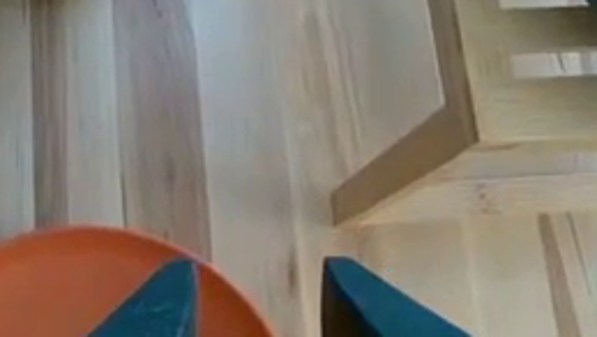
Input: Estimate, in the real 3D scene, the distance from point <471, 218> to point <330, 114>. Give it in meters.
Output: 0.093 meters
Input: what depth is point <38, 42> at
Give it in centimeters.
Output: 38.4 centimeters
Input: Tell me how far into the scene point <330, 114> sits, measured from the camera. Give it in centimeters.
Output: 41.5 centimeters
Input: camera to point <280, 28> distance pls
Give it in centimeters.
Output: 42.0 centimeters
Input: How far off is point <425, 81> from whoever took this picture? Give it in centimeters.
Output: 43.3 centimeters
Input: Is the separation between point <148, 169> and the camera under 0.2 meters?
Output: no
